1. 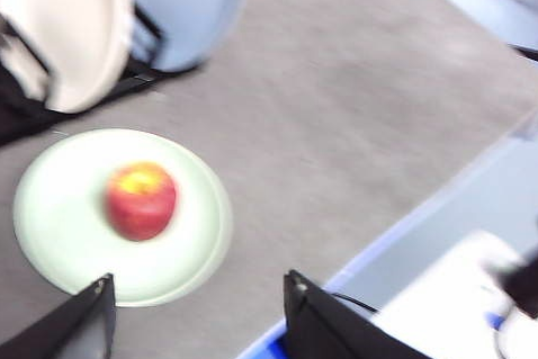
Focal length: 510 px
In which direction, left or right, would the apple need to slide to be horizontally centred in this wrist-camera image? right
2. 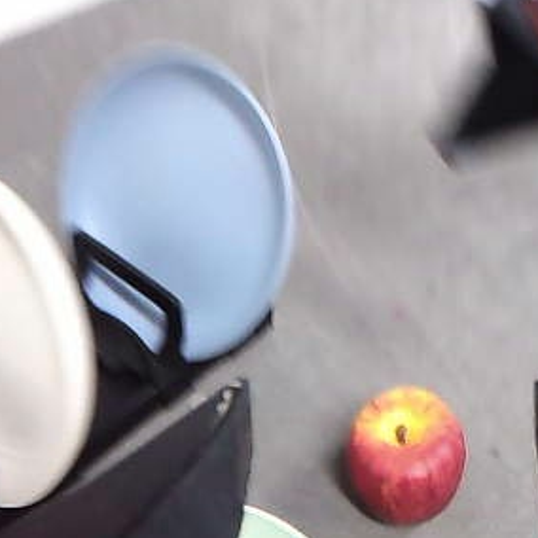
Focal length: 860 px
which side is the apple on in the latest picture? right
